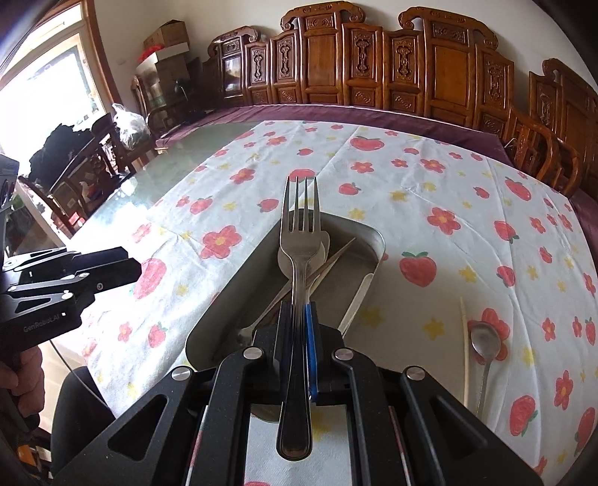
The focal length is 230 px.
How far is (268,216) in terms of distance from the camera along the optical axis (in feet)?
1.17

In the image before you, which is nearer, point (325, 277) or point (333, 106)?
point (325, 277)

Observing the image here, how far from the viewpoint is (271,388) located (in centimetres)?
6.4

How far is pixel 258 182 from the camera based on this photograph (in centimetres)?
42.5

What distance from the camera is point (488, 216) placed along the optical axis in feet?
0.94

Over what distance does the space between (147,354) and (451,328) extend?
0.37m

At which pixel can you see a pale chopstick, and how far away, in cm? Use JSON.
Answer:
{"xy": [465, 347], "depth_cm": 18.0}

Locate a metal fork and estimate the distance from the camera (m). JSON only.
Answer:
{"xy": [301, 231], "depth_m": 0.156}

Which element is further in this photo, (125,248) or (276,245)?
(125,248)

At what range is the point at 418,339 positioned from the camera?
0.20 m

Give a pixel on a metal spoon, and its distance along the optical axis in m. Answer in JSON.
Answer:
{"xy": [483, 344], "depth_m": 0.171}

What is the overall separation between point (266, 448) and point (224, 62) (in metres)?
1.99

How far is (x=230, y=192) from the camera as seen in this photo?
1.383ft

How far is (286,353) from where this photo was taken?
80mm

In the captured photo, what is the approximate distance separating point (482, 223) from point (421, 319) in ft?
0.70

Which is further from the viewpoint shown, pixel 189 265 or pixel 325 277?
pixel 189 265

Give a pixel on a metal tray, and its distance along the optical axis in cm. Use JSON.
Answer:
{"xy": [378, 239], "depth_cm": 23.0}

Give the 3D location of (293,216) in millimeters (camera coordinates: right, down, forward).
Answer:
(-3, -26, 164)

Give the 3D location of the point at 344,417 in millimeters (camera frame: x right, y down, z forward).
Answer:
(42, 151, 168)

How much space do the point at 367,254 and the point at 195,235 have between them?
27.1 centimetres

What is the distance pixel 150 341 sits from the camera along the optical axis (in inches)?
9.53
